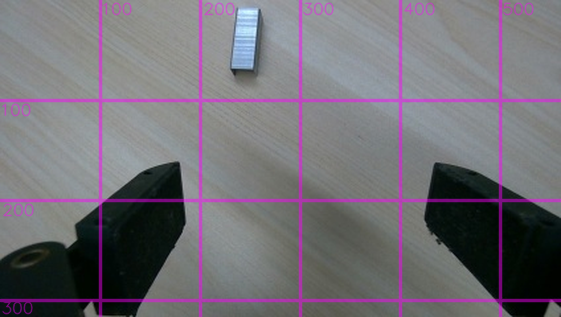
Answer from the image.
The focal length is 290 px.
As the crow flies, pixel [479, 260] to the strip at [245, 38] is 13.4 cm.
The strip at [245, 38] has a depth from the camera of 14.7 cm.
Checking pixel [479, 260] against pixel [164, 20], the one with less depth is pixel [479, 260].
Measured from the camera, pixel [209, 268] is 14.5 cm away.
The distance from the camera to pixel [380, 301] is 13.7 cm.
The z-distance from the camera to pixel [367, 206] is 14.2 cm.
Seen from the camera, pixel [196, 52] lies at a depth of 16.0 cm.
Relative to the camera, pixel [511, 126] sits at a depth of 14.1 cm.
